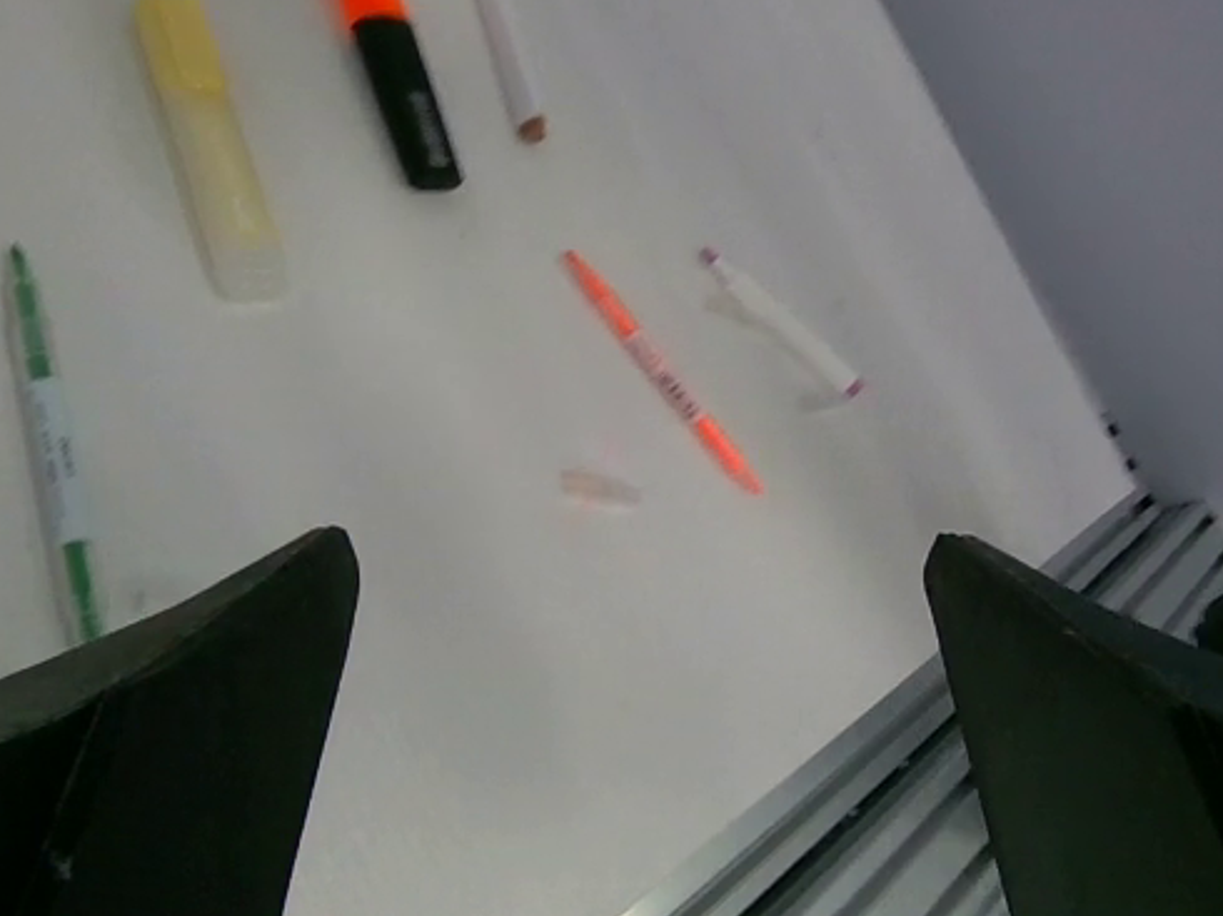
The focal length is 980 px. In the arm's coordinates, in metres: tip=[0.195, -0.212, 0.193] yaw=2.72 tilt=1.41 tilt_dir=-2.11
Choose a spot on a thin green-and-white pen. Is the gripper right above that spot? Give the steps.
Thin green-and-white pen: pixel (51, 443)
Spot straight below the gripper: (267, 752)
Offset right in the image ≈ -0.078 m
Offset up in the image ≈ 0.073 m
Image right, in the arm's axes = (cos(yaw), sin(yaw)) = (cos(2.72), sin(2.72)) = (-0.912, 0.409)
Image up, in the arm's axes = (-sin(yaw), cos(yaw)) = (-0.409, -0.912)
Move = offset right * image right + offset up * image up = -0.078 * (-0.912, 0.409) + 0.073 * (-0.409, -0.912) = (0.041, -0.098) m
Goal = tip + move = (0.195, -0.212) + (0.041, -0.098) = (0.236, -0.310) m
Length of the move = sqrt(0.041^2 + (-0.098)^2) = 0.106 m
Lined up (within 0.02 m)? 0.106 >= 0.02, so no
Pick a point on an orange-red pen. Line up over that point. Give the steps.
Orange-red pen: pixel (660, 368)
Spot straight below the gripper: (267, 752)
Offset right in the image ≈ 0.135 m
Offset up in the image ≈ 0.183 m
Image right, in the arm's axes = (cos(yaw), sin(yaw)) = (cos(2.72), sin(2.72)) = (-0.912, 0.409)
Image up, in the arm's axes = (-sin(yaw), cos(yaw)) = (-0.409, -0.912)
Move = offset right * image right + offset up * image up = 0.135 * (-0.912, 0.409) + 0.183 * (-0.409, -0.912) = (-0.198, -0.112) m
Goal = tip + move = (0.195, -0.212) + (-0.198, -0.112) = (-0.003, -0.324) m
Length of the move = sqrt((-0.198)^2 + (-0.112)^2) = 0.227 m
Lined up before the move (within 0.02 m)? 0.227 >= 0.02, so no
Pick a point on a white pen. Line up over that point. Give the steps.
White pen: pixel (779, 325)
Spot straight below the gripper: (267, 752)
Offset right in the image ≈ 0.210 m
Offset up in the image ≈ 0.240 m
Image right, in the arm's axes = (cos(yaw), sin(yaw)) = (cos(2.72), sin(2.72)) = (-0.912, 0.409)
Image up, in the arm's axes = (-sin(yaw), cos(yaw)) = (-0.409, -0.912)
Move = offset right * image right + offset up * image up = 0.210 * (-0.912, 0.409) + 0.240 * (-0.409, -0.912) = (-0.290, -0.133) m
Goal = tip + move = (0.195, -0.212) + (-0.290, -0.133) = (-0.095, -0.345) m
Length of the move = sqrt((-0.290)^2 + (-0.133)^2) = 0.319 m
Lined up before the move (within 0.02 m)? 0.319 >= 0.02, so no
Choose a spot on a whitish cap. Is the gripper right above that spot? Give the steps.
Whitish cap: pixel (600, 490)
Spot straight below the gripper: (267, 752)
Offset right in the image ≈ 0.108 m
Offset up in the image ≈ 0.116 m
Image right, in the arm's axes = (cos(yaw), sin(yaw)) = (cos(2.72), sin(2.72)) = (-0.912, 0.409)
Image up, in the arm's axes = (-sin(yaw), cos(yaw)) = (-0.409, -0.912)
Move = offset right * image right + offset up * image up = 0.108 * (-0.912, 0.409) + 0.116 * (-0.409, -0.912) = (-0.146, -0.062) m
Goal = tip + move = (0.195, -0.212) + (-0.146, -0.062) = (0.049, -0.274) m
Length of the move = sqrt((-0.146)^2 + (-0.062)^2) = 0.159 m
Lined up (within 0.02 m)? 0.159 >= 0.02, so no
